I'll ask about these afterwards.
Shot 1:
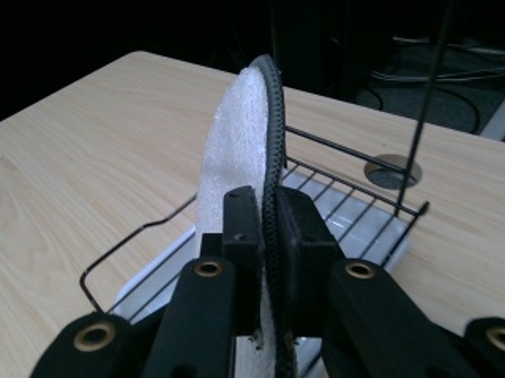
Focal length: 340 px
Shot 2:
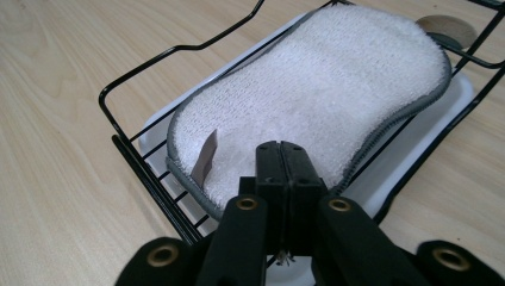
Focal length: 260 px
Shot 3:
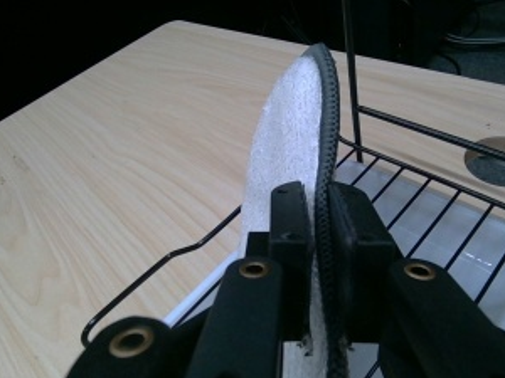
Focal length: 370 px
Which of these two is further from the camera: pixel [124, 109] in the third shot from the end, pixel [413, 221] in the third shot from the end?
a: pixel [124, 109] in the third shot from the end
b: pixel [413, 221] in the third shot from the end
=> a
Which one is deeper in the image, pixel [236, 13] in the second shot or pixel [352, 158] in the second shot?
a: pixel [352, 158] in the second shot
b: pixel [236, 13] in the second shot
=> b
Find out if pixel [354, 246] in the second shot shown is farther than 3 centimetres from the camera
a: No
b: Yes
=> b
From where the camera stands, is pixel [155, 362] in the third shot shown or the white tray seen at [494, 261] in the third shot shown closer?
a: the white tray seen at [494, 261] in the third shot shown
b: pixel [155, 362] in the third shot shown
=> b
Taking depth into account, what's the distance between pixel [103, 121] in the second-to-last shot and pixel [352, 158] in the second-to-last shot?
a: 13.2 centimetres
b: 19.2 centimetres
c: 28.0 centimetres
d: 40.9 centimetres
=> b
